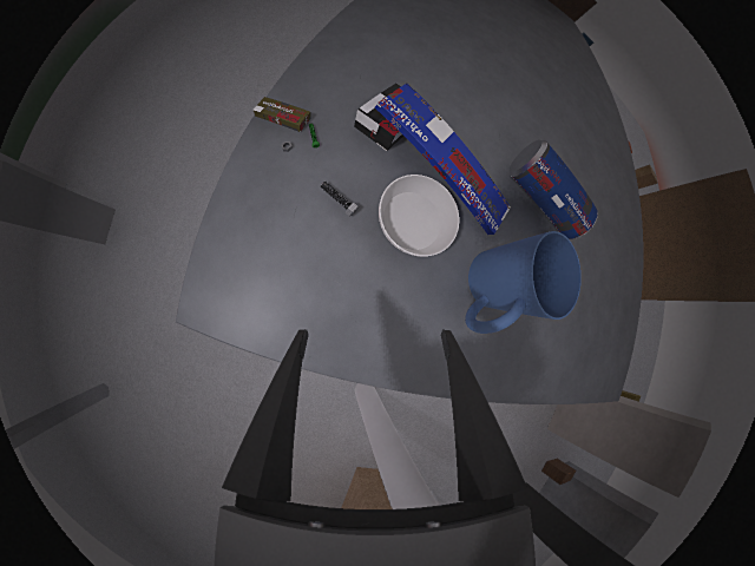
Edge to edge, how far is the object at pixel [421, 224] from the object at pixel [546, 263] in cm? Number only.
4
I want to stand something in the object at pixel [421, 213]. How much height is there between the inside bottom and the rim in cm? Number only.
2
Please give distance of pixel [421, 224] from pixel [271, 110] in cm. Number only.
20
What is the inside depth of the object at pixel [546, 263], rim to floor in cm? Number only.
9
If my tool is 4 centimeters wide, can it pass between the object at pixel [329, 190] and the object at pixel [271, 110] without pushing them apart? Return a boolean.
true
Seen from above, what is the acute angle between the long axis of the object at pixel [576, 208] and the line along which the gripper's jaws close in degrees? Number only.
35
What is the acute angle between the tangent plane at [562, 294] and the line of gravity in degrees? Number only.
2
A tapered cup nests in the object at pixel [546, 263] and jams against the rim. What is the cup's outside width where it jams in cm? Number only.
7
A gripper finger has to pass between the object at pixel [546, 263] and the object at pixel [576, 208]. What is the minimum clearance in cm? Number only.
8
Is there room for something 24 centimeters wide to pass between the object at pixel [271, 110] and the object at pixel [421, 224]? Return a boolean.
false
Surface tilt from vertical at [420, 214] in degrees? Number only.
90
